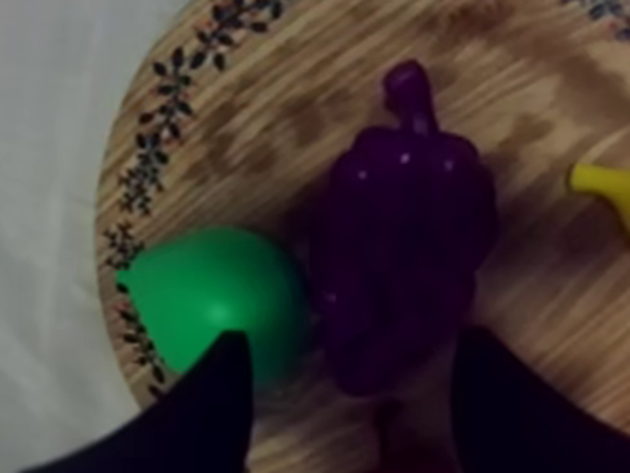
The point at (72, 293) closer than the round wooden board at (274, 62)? No
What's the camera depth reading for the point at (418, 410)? 29.0 cm
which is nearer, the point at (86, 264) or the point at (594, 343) The point at (594, 343)
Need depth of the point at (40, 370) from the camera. 35.1 cm
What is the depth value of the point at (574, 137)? 25.2 cm
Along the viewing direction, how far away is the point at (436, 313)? 23.1 cm
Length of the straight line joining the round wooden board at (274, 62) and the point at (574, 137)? 13.3 cm
